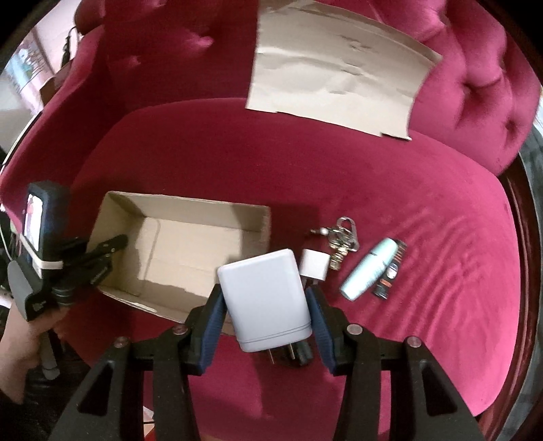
Q1. Give me the direct distance from the red velvet sofa seat located at (339,176) to point (172,217).
A1. Around 22.9 centimetres.

Q2. Estimate the real-world distance between point (207,113) and the large white power adapter located at (265,300).
A2. Around 36.4 centimetres.

Q3. Looking at this photo, is the red velvet sofa seat located at (339,176) farther from the camera than the large white power adapter located at (265,300)?
A3. Yes.

Q4. How far is point (201,216) from where the picture was taken?
A4. Around 22.5 centimetres.

Q5. Give me the range from the camera to the open cardboard box located at (176,251).
A5. Around 24.2 centimetres.

Q6. what is distance of point (440,214) to the camera
A6. Around 24.8 centimetres.

Q7. Point (207,113) — depth?
A7. Around 33.1 centimetres.

